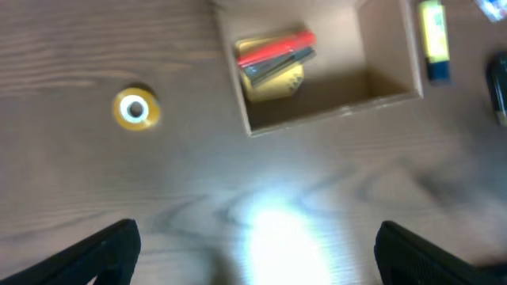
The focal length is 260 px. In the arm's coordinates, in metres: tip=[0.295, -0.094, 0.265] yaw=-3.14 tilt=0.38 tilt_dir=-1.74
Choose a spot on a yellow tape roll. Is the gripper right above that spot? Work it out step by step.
Yellow tape roll: at (136, 108)
Spot straight below the gripper: (241, 149)
Error right in the image ≈ -0.146 m
Error up in the image ≈ 0.056 m
Image right, in the arm's axes = (cos(yaw), sin(yaw)) = (cos(-3.14), sin(-3.14)) = (-1.000, -0.002)
Image up, in the arm's axes = (-sin(yaw), cos(yaw)) = (0.002, -1.000)
Move = error right * image right + error up * image up = -0.146 * (-1.000, -0.002) + 0.056 * (0.002, -1.000) = (0.146, -0.056) m
New position = tip + move = (0.295, -0.094) + (0.146, -0.056) = (0.441, -0.150) m
Length of the move = sqrt(0.146^2 + (-0.056)^2) = 0.156 m
Lined up (within 0.02 m)? 0.156 >= 0.02, so no
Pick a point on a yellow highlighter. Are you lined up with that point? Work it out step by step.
Yellow highlighter: at (430, 18)
Spot straight below the gripper: (241, 149)
Error right in the image ≈ 0.255 m
Error up in the image ≈ 0.184 m
Image right, in the arm's axes = (cos(yaw), sin(yaw)) = (cos(-3.14), sin(-3.14)) = (-1.000, -0.002)
Image up, in the arm's axes = (-sin(yaw), cos(yaw)) = (0.002, -1.000)
Move = error right * image right + error up * image up = 0.255 * (-1.000, -0.002) + 0.184 * (0.002, -1.000) = (-0.255, -0.185) m
New position = tip + move = (0.295, -0.094) + (-0.255, -0.185) = (0.040, -0.279) m
Length of the move = sqrt((-0.255)^2 + (-0.185)^2) = 0.315 m
Lined up (within 0.02 m)? 0.315 >= 0.02, so no
